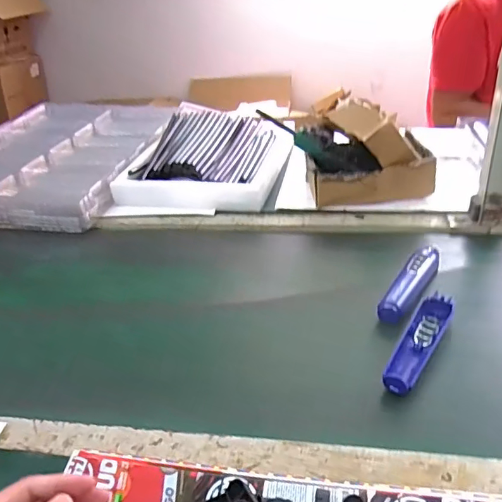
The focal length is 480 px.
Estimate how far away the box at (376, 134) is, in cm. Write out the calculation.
Edges: (305, 157), (436, 157)
Actual span: about 23.6 cm
Span in the image = 436 - 305 = 131 px
Distance from the camera = focal length * actual span / span in the image = 480 * 23.6 / 131 = 86.5 cm
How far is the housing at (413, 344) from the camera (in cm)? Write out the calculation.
Edges: (443, 296), (392, 393)
Actual span: about 12.5 cm
Span in the image = sqrt((443 - 392)^2 + (393 - 296)^2) = 110 px
Distance from the camera = focal length * actual span / span in the image = 480 * 12.5 / 110 = 54.5 cm
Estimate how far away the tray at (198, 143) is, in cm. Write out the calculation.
Edges: (120, 173), (276, 180)
Actual span: about 32.6 cm
Span in the image = sqrt((276 - 120)^2 + (180 - 173)^2) = 156 px
Distance from the camera = focal length * actual span / span in the image = 480 * 32.6 / 156 = 100.3 cm
